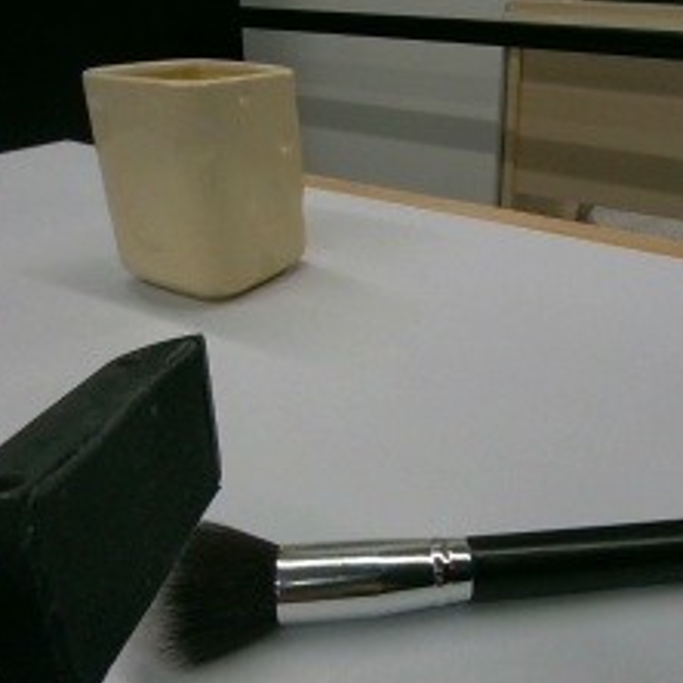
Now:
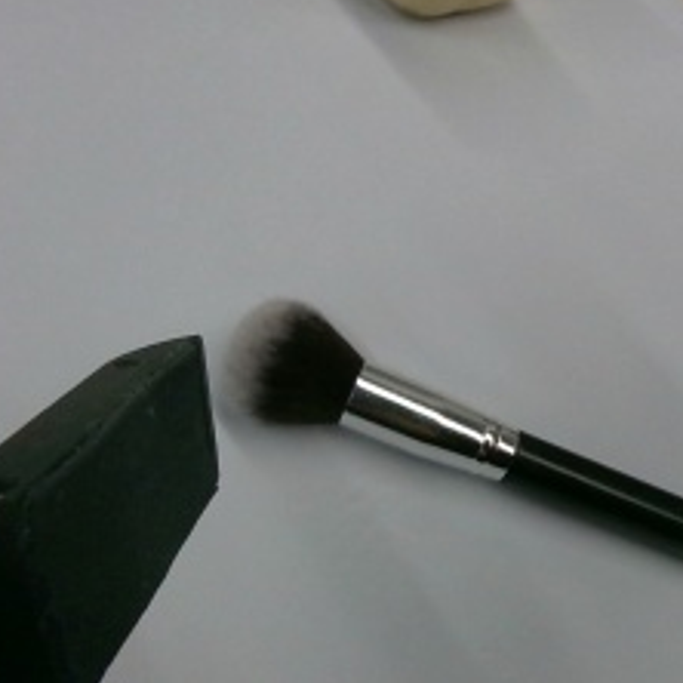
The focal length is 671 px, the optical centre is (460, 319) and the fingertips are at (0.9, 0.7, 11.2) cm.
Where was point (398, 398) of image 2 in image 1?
[328, 560]
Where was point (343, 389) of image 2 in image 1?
[267, 578]
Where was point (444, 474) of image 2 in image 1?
[412, 622]
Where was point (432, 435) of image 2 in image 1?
[380, 585]
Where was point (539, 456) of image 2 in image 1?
[499, 548]
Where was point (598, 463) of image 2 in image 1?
[561, 529]
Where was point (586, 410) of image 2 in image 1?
[525, 504]
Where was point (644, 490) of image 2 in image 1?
[619, 531]
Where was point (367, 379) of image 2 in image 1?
[289, 558]
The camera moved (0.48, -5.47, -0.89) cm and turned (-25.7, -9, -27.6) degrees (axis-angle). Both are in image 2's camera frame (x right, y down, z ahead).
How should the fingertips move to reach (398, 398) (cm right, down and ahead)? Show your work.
Match in image 1: (328, 560)
Lens distortion: small
Corrected for the turn = (328, 560) rotated by (25.7, 9, 27.6) degrees = (415, 200)
Parallax in y = 200 - 398 = -198 px
Pixels from centre = 200 - 319 = -119 px
Depth = (focal length * move down - pixels from centre * move ahead) / parallax = (671 * (-5.47) - (-119) * (-0.89)) / (-198) = (-3670.37 - 105.91) / (-198) = -3776.28 / (-198) = 19.1 cm
Right of the camera = (x - centre x) * depth / focal length = (398 - 460) * 19.1 / 671 = -1.8 cm
Down from the camera = (y - centre y) * depth / focal length = (398 - 319) * 19.1 / 671 = 2.2 cm
Offset = (right, down, depth) - fingertips = (-1.8, 2.2, 19.1) - (0.9, 0.7, 11.2) = (-2.7, 1.5, 7.9) cm
Is that point where the fingertips would close? no
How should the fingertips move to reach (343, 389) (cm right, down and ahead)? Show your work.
Match in image 1: (267, 578)
Lens distortion: small
Corrected for the turn = (267, 578) rotated by (25.7, 9, 27.6) degrees = (359, 188)
Parallax in y = 188 - 389 = -201 px
Pixels from centre = 188 - 319 = -131 px
Depth = (focal length * move down - pixels from centre * move ahead) / parallax = (671 * (-5.47) - (-131) * (-0.89)) / (-201) = (-3670.37 - 116.59) / (-201) = -3786.96 / (-201) = 18.8 cm
Right of the camera = (x - centre x) * depth / focal length = (343 - 460) * 18.8 / 671 = -3.3 cm
Down from the camera = (y - centre y) * depth / focal length = (389 - 319) * 18.8 / 671 = 2.0 cm
Offset = (right, down, depth) - fingertips = (-3.3, 2.0, 18.8) - (0.9, 0.7, 11.2) = (-4.2, 1.3, 7.6) cm
Is that point where the fingertips would close? no
